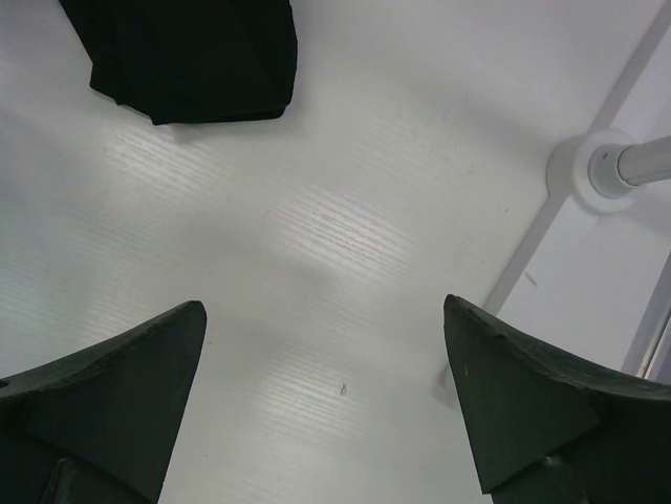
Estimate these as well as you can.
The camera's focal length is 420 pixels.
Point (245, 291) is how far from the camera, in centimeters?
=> About 26 cm
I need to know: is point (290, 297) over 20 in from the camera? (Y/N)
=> N
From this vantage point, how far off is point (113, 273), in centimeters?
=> About 25 cm
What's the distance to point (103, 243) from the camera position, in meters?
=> About 0.25 m
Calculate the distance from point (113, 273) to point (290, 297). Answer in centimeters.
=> About 11 cm
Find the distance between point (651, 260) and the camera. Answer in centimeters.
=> About 31 cm
